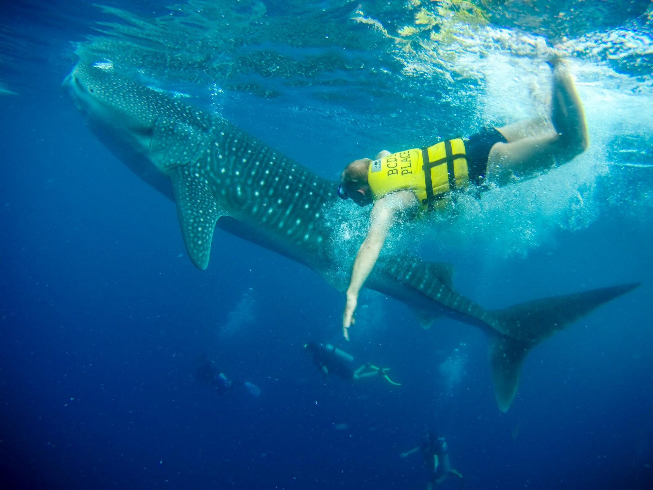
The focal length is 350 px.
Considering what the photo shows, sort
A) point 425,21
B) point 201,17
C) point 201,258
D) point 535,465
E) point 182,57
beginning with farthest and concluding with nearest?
point 535,465 > point 182,57 > point 201,17 > point 425,21 > point 201,258

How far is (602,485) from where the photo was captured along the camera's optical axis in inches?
786

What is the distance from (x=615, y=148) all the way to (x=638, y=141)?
104 cm

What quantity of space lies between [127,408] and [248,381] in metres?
7.55

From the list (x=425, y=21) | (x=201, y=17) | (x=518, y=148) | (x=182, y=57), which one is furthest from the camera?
(x=182, y=57)

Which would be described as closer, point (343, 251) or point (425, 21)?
point (343, 251)

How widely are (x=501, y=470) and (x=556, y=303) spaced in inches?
760

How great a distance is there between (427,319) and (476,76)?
8.72m

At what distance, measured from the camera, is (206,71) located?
53.7 ft

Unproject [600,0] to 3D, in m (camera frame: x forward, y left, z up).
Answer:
(6.62, -5.25, 4.68)

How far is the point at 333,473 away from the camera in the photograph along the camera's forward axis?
14.8 m

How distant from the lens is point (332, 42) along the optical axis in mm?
11336

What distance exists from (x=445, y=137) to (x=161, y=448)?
2192 cm

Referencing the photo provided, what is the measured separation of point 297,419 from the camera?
55.9ft

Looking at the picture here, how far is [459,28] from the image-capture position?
873 cm

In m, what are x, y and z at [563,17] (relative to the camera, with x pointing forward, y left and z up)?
(7.30, -5.01, 4.82)

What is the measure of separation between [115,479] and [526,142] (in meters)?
18.1

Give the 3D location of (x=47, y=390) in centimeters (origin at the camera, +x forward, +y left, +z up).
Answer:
(2427, 1961, -1020)

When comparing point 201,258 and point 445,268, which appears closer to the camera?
point 201,258

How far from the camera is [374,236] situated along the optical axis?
3.65 meters

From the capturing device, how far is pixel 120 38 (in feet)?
43.1

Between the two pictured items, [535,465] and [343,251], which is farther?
[535,465]

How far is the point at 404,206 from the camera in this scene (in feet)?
13.3
